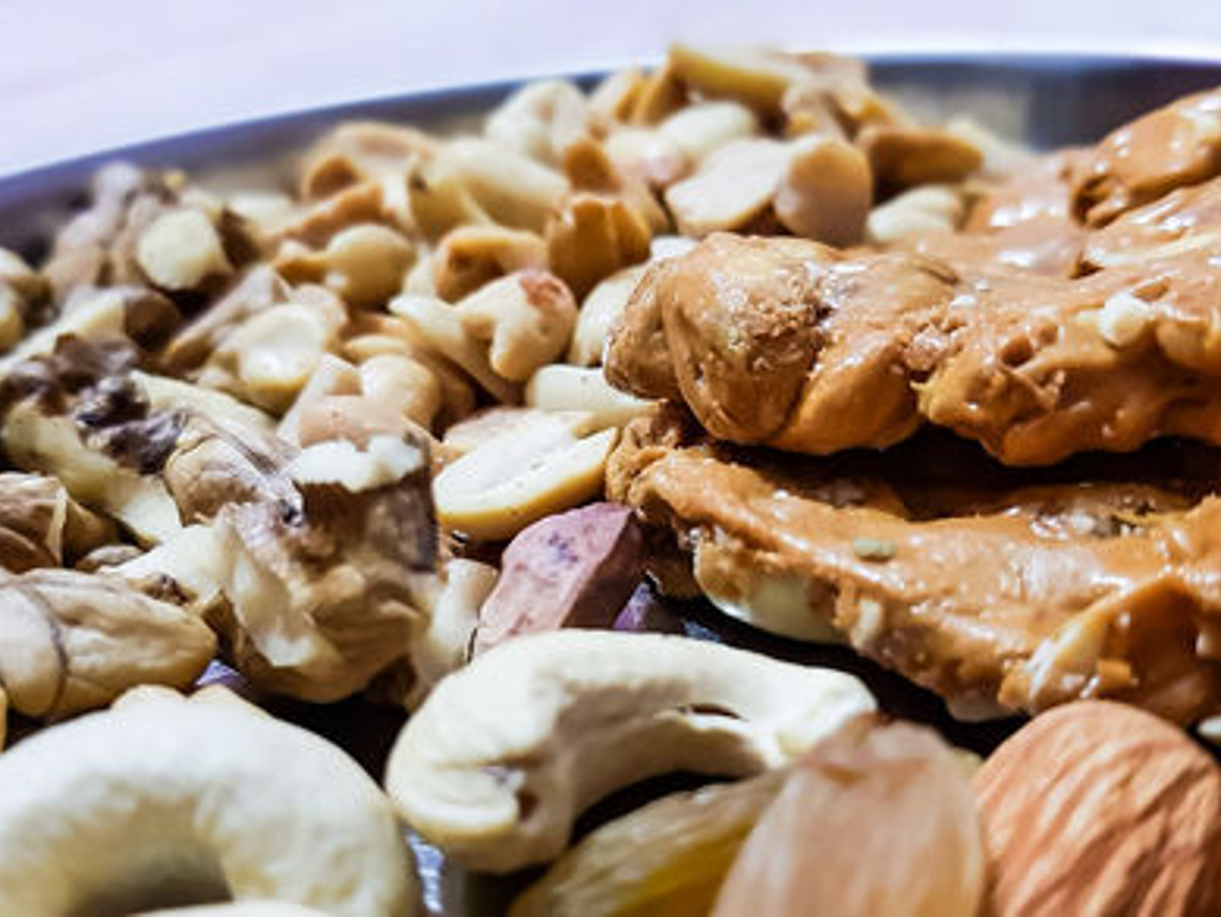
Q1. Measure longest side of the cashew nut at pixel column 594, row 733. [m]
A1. 0.025 m.

